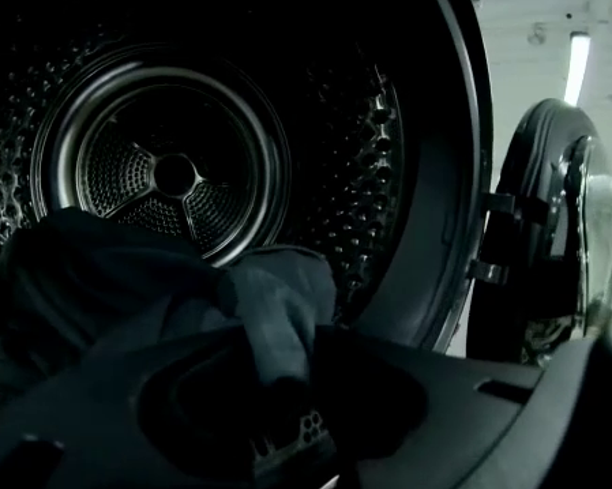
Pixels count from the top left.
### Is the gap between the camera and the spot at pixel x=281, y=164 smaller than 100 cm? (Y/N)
Y

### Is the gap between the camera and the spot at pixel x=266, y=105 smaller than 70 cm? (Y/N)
Y

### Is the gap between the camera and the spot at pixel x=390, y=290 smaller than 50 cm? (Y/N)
Y

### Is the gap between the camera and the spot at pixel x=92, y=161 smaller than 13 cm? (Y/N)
N

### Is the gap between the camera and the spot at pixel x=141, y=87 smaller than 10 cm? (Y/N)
N

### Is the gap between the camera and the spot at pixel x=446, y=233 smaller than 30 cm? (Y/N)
Y

